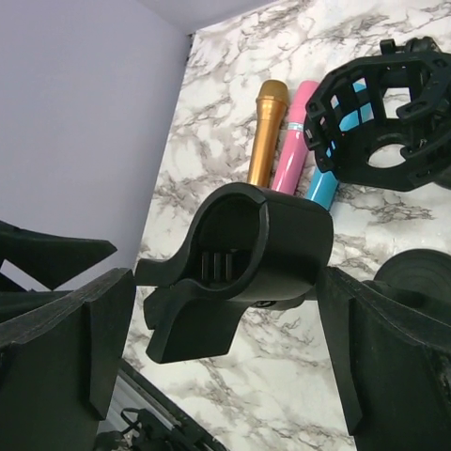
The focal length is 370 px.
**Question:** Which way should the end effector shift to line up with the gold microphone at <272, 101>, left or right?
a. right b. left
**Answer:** a

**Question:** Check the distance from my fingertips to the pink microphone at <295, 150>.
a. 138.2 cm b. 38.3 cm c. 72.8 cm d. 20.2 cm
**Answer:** b

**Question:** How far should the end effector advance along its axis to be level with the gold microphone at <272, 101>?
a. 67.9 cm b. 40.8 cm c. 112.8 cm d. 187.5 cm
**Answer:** b

